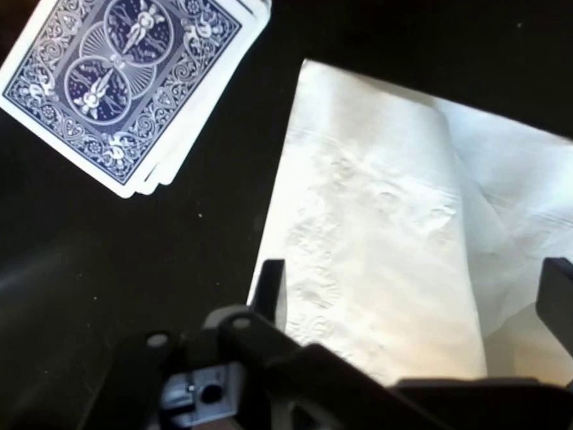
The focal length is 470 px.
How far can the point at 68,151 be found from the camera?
0.192m

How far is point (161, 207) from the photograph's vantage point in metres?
0.213

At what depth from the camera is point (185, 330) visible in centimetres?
23.7

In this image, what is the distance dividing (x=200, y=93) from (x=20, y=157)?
0.292 feet

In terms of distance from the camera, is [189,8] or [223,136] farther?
[223,136]

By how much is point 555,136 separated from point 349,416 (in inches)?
6.13

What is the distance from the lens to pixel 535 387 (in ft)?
0.299

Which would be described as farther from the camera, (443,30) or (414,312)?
(414,312)

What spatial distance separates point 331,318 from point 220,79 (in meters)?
0.116

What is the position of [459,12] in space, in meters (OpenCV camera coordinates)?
(0.064, -0.074, 0.170)

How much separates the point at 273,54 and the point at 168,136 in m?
0.051

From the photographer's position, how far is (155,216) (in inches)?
8.47

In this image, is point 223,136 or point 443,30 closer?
point 443,30

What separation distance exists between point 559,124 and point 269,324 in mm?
144

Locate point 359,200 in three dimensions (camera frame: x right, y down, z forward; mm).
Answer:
(31, -6, 195)

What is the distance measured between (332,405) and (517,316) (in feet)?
0.538

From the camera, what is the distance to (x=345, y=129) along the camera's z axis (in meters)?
0.186

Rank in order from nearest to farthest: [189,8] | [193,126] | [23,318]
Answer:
1. [189,8]
2. [193,126]
3. [23,318]

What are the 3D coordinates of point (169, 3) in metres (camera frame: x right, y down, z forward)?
(-0.040, -0.074, 0.169)

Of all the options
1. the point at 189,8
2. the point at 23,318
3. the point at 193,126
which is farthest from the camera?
the point at 23,318

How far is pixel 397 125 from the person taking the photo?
0.170m

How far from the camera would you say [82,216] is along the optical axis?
0.219 metres

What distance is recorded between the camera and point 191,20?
170 mm
